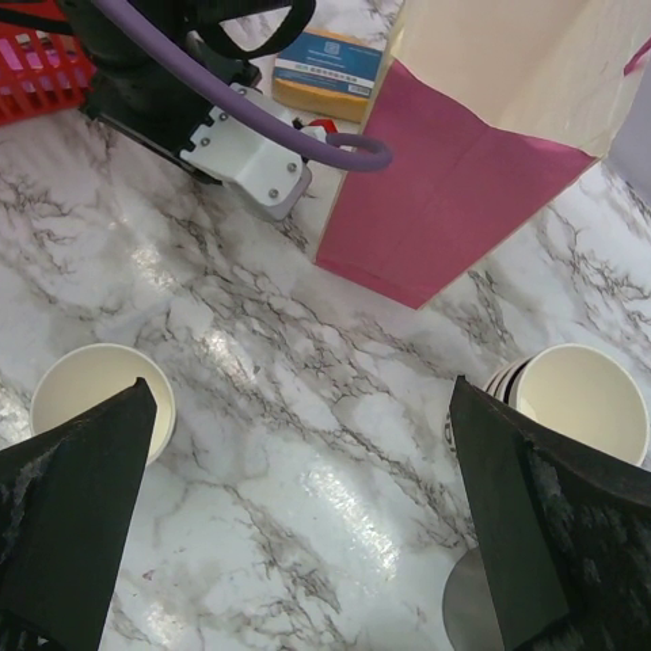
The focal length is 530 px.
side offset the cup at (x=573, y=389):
right 6.6 inches
